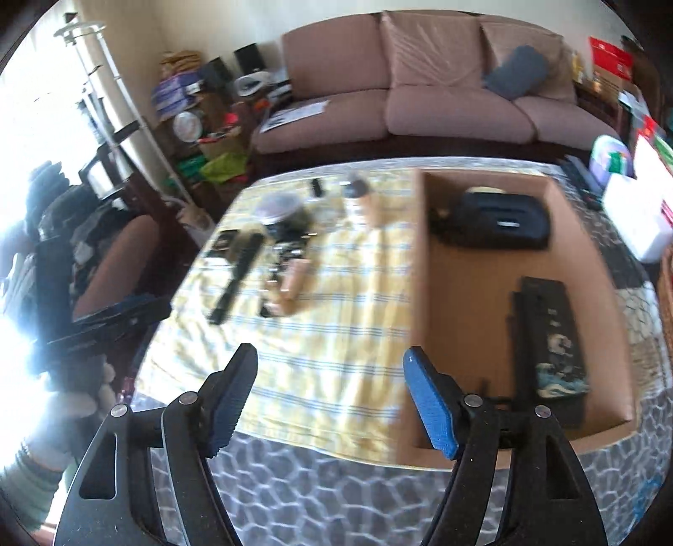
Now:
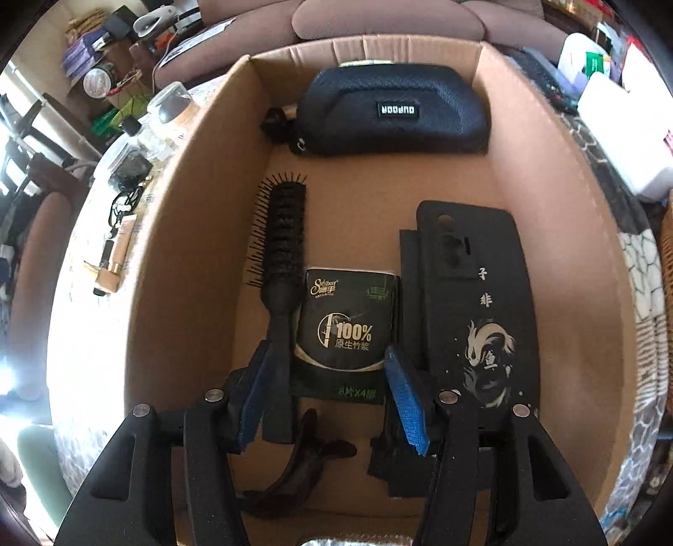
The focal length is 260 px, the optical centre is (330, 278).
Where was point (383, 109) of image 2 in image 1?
[500, 223]
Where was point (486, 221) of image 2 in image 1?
[551, 287]
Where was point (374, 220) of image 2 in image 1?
[497, 287]
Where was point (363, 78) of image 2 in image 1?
[490, 202]
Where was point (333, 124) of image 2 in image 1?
[474, 229]
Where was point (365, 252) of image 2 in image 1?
[494, 303]
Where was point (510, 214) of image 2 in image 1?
[562, 283]
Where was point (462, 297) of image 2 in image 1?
[544, 322]
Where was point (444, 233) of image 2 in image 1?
[533, 293]
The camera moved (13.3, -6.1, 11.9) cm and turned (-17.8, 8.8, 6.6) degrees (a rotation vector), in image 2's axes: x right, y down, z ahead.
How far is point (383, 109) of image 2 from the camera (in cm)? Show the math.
Match in image 1: (500, 223)
Lens distortion: too large to triangulate
Depth ≈ 16.4 cm
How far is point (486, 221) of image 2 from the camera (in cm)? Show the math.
Match in image 1: (551, 287)
Lens distortion: too large to triangulate
Depth ≈ 15.0 cm
